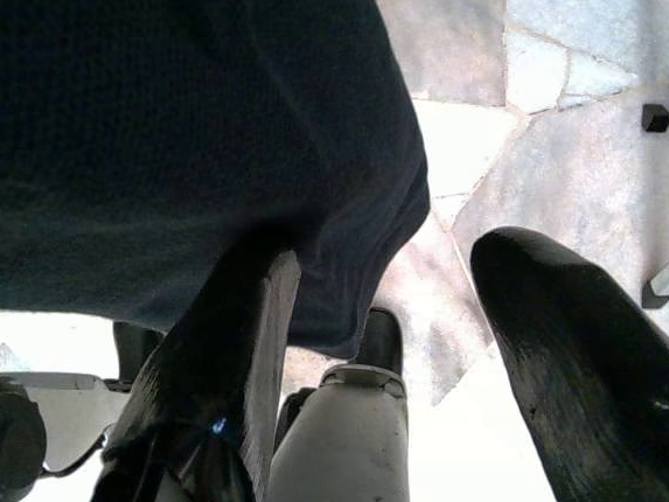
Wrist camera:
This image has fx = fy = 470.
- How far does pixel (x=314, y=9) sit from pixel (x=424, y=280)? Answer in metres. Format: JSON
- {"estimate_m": 0.581}
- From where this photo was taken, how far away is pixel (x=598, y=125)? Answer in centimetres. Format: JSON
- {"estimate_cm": 61.8}
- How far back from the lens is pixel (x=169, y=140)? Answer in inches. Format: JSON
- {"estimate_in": 2.5}
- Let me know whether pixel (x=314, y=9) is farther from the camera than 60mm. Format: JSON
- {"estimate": true}
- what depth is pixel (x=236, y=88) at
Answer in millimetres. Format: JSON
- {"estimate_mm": 69}
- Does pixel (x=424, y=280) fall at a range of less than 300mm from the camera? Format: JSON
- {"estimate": false}
